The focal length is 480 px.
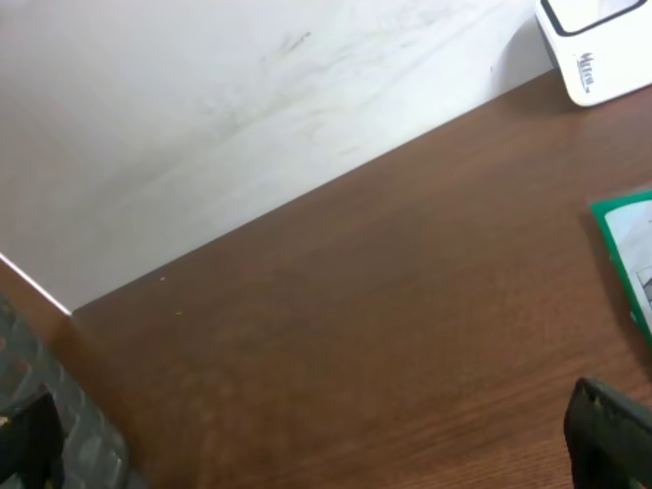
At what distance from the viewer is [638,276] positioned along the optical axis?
27.0cm

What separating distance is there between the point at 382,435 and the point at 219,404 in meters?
0.157

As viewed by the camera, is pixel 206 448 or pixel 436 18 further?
pixel 436 18

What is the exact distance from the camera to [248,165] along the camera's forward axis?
2.019 feet

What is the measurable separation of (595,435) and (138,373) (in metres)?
0.487

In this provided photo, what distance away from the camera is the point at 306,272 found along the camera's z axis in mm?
482

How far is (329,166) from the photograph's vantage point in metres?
0.618

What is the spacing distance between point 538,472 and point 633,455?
18.6 centimetres

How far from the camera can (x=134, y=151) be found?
60.5 centimetres

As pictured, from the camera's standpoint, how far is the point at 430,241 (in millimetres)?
417

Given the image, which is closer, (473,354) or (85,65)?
(473,354)

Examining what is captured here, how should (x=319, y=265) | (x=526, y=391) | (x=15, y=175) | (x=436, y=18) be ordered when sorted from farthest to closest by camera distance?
1. (x=15, y=175)
2. (x=436, y=18)
3. (x=319, y=265)
4. (x=526, y=391)

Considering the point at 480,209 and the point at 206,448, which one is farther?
the point at 480,209

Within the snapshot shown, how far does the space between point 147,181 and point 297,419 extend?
421mm

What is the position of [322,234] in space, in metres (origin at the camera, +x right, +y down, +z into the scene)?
(-0.005, -0.011, 0.526)

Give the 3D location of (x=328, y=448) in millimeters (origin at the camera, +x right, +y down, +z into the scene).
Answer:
(1, 129, 299)

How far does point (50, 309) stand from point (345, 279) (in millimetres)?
544

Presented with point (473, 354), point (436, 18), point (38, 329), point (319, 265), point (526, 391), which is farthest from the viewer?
point (38, 329)

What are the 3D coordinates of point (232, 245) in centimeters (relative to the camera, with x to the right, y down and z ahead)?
(-12.4, 0.2, 62.5)

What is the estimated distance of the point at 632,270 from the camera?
10.86 inches

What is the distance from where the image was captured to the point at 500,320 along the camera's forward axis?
1.024 ft

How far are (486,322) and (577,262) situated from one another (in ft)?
0.235

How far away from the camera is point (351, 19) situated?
1.747 ft
